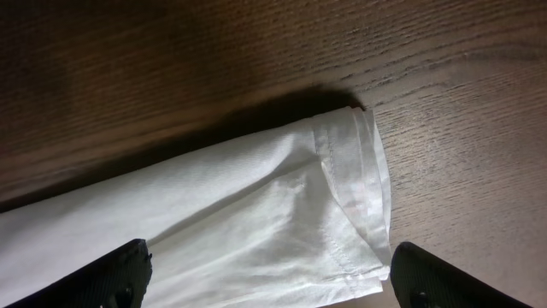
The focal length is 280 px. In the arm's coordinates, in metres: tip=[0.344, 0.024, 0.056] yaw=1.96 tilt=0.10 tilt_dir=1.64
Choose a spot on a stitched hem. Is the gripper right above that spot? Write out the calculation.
Stitched hem: at (355, 197)
Where the gripper would land: (261, 179)
Error right in the picture ≈ 0.045 m
Error up in the picture ≈ -0.008 m
Picture right, in the arm's axes = (cos(yaw), sin(yaw)) = (cos(1.96), sin(1.96)) = (-0.379, 0.925)
Picture up, in the arm's axes = (-sin(yaw), cos(yaw)) = (-0.925, -0.379)
Move = error right * picture right + error up * picture up = 0.045 * (-0.379, 0.925) + (-0.008) * (-0.925, -0.379) = (-0.010, 0.045) m
New position = tip + move = (0.344, 0.024) + (-0.010, 0.045) = (0.334, 0.069) m
Length of the move = sqrt((-0.010)^2 + 0.045^2) = 0.046 m
Lined up (within 0.02 m)? 0.046 >= 0.02, so no
